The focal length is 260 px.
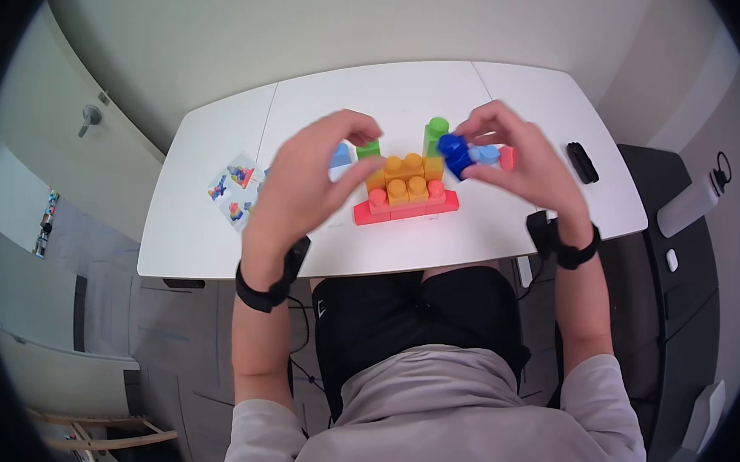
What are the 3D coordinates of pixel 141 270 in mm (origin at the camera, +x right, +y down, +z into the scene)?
(-654, 121, 527)

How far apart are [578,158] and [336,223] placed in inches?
23.39

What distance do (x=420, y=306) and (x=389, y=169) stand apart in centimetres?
27.4

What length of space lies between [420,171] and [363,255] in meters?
0.189

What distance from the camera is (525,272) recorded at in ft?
3.586

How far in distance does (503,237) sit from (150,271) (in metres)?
0.870

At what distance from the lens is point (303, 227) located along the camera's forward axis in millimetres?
226

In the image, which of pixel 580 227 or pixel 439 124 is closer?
pixel 580 227

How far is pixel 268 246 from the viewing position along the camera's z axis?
0.228 metres

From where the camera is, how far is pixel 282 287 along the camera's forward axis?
26.8cm

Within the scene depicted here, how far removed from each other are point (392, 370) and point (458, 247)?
0.250 m

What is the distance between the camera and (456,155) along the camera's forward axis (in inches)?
10.09

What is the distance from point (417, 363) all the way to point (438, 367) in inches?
1.44

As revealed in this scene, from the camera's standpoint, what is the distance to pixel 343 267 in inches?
19.35

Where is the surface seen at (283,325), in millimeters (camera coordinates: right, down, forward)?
(-117, 128, 322)

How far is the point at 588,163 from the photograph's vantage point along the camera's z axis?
451 millimetres

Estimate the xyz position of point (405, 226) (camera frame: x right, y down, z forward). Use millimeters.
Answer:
(66, -9, 478)

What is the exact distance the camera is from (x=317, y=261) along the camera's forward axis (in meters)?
0.494

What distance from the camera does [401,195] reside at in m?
0.410

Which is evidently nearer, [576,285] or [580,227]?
[580,227]
